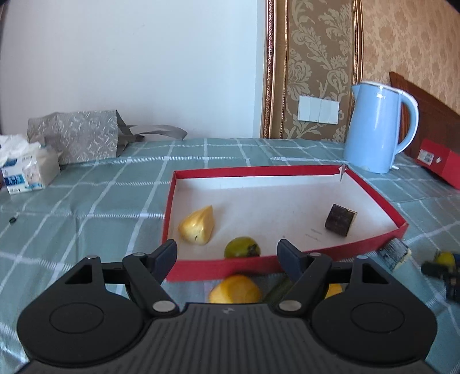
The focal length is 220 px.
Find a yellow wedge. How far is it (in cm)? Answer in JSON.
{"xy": [197, 226], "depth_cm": 23.0}
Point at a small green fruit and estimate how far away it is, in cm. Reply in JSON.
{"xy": [241, 247], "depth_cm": 19.9}
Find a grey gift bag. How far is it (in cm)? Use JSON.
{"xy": [75, 138], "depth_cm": 42.8}
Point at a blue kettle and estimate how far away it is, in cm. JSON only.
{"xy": [377, 127], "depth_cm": 43.6}
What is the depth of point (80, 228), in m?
0.250
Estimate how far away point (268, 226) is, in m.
0.272
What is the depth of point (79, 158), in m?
0.432
